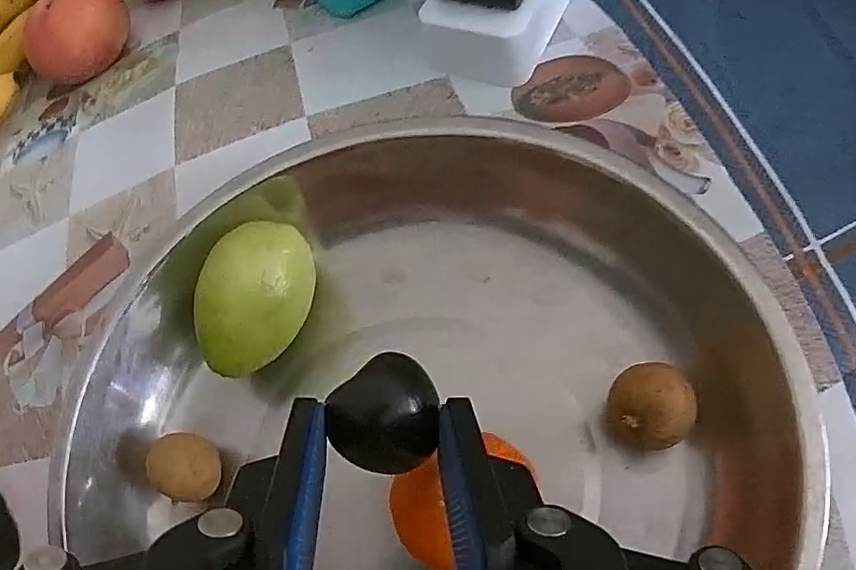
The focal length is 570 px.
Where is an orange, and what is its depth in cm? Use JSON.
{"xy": [425, 523], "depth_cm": 13.3}
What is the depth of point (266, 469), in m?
0.10
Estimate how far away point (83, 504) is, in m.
0.16
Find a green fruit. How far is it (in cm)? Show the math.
Position in the image: (255, 297)
Edges: (236, 377), (270, 220)
Size in the image = sqrt((270 - 236)**2 + (377 - 220)**2) = 161 px
Physical size ~ 5.2 cm
Distance from the camera = focal length * physical size / size in the image = 570 * 5.2 / 161 = 18.4 cm
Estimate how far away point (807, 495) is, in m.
0.10
